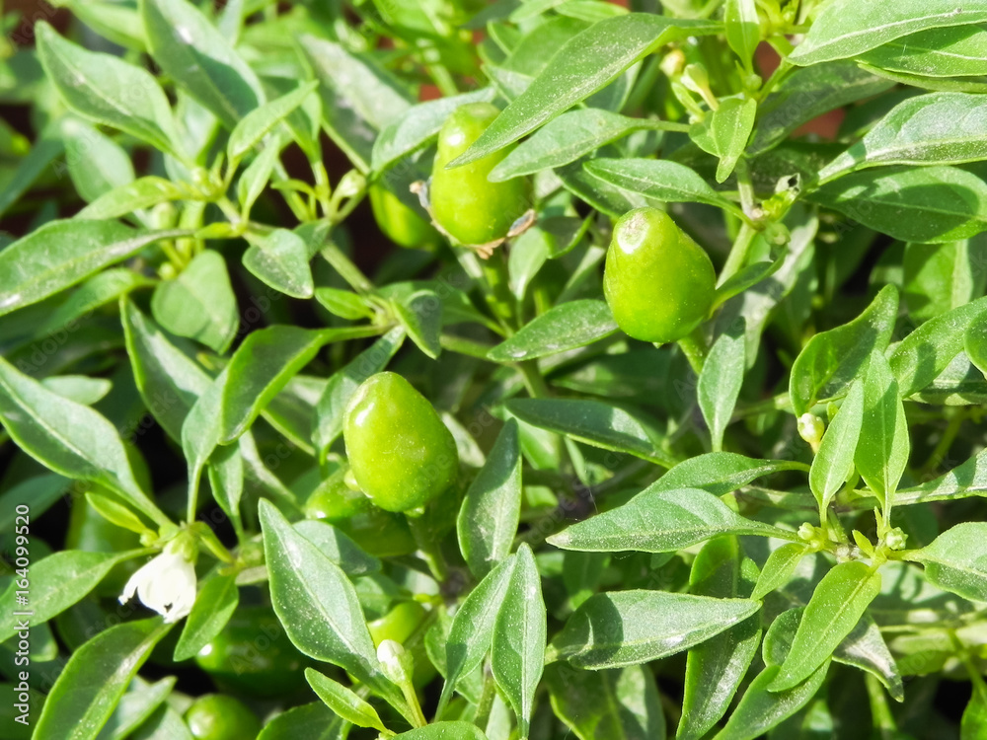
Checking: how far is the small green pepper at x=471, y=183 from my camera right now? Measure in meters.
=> Roughly 0.283 meters
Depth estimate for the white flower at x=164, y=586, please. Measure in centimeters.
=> Roughly 28.7 centimeters
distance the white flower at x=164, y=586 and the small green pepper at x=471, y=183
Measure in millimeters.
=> Roughly 96 millimeters
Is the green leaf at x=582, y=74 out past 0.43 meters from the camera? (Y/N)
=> N
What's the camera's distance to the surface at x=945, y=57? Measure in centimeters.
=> Roughly 26.5 centimeters
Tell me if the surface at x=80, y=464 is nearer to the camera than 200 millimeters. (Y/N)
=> N
